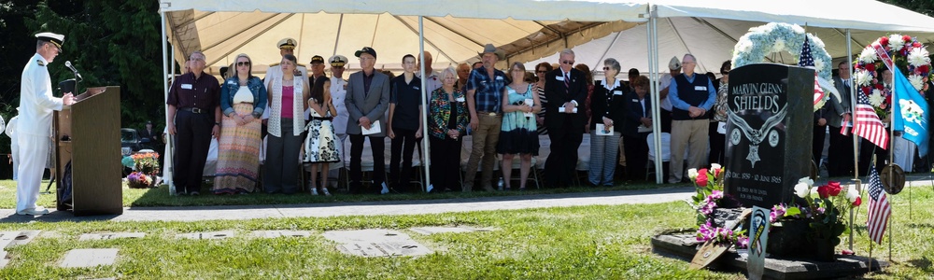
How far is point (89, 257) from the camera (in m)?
6.430
